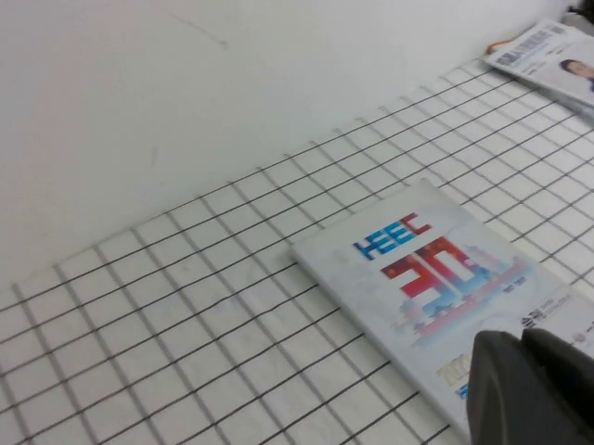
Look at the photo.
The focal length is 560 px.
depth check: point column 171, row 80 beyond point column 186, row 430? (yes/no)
yes
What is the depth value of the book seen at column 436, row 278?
0.628 m
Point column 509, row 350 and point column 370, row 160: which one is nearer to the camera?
point column 509, row 350
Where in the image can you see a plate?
not visible
